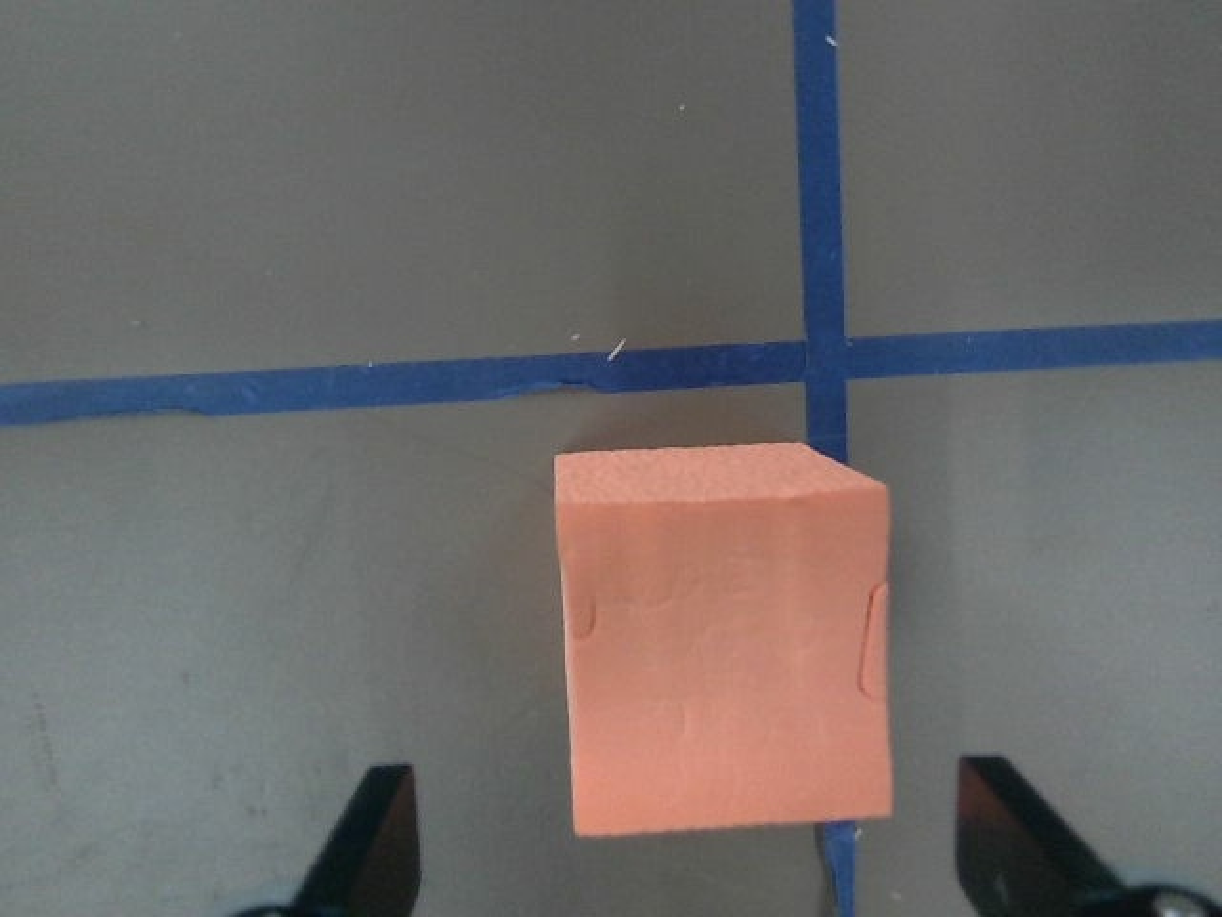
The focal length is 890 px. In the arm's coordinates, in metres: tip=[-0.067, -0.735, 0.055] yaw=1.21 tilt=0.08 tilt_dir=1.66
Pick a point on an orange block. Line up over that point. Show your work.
Orange block: at (722, 568)
Going straight down, the gripper lands at: (681, 781)
Gap right in the image ~ 0.007 m
Gap up in the image ~ 0.040 m
Image right, in the arm's axes = (cos(yaw), sin(yaw)) = (cos(1.21), sin(1.21)) = (0.353, 0.936)
Image up, in the arm's axes = (-sin(yaw), cos(yaw)) = (-0.936, 0.353)
Move = gap right * image right + gap up * image up = 0.007 * (0.353, 0.936) + 0.040 * (-0.936, 0.353) = (-0.035, 0.021) m
Goal = tip + move = (-0.067, -0.735) + (-0.035, 0.021) = (-0.102, -0.714) m
Length of the move = sqrt((-0.035)**2 + 0.021**2) = 0.041 m
Lined up before moving (within 0.02 m)? 0.041 >= 0.02, so no
